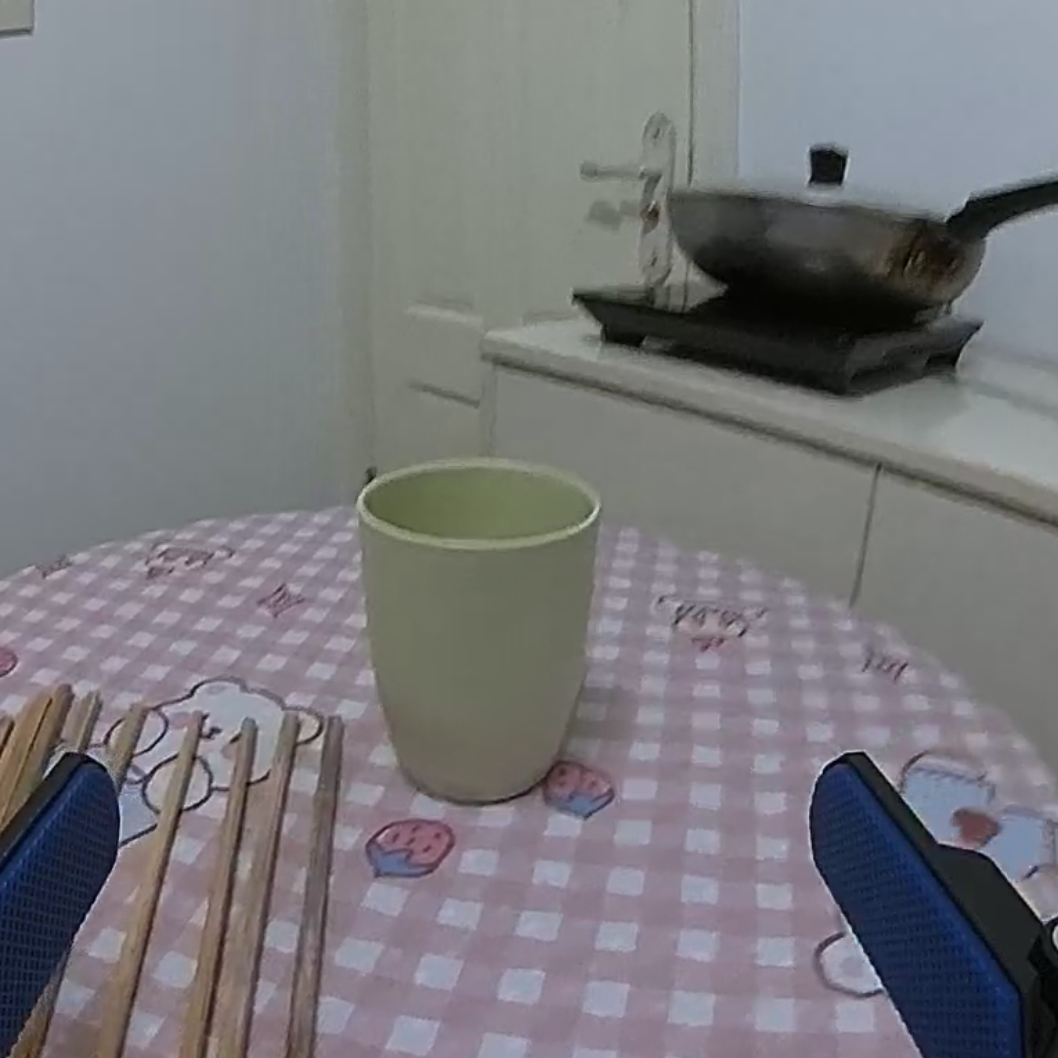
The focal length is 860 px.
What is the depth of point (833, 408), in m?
0.550
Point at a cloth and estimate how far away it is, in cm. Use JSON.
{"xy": [605, 1006], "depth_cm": 20.3}
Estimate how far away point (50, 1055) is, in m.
0.176
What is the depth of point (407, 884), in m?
0.251
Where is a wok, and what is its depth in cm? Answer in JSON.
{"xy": [812, 238], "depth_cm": 62.1}
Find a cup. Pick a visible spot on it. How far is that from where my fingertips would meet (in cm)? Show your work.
Where the fingertips would meet: at (467, 758), depth: about 12.9 cm
Cup: at (476, 625), depth: about 25.3 cm
Ahead = object depth - fingertip depth = 25.3 - 12.9 = 12.4 cm
Right of the fingertips: about 0.4 cm
Down from the fingertips: about -0.6 cm
Total distance = sqrt(ahead^2 + right^2 + down^2) = sqrt(12.4^2 + 0.4^2 + (-0.6)^2) = 12.4 cm
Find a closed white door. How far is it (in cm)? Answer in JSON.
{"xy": [535, 38], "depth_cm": 121.7}
